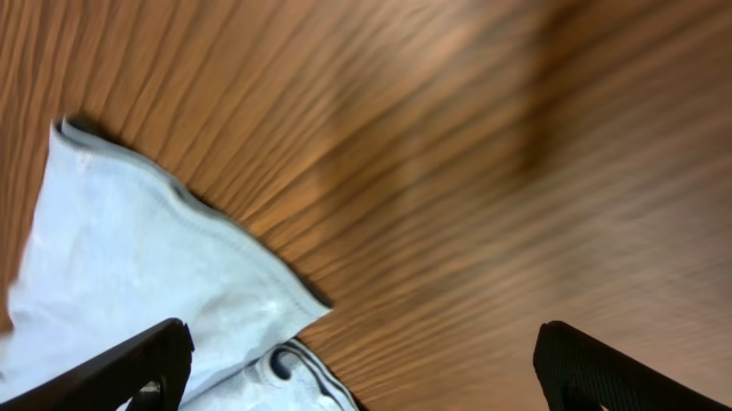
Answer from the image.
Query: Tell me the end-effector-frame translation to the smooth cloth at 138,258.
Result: 12.5 cm to the left, then 4.2 cm down, then 10.1 cm forward
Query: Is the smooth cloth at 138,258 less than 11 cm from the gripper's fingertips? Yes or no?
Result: no
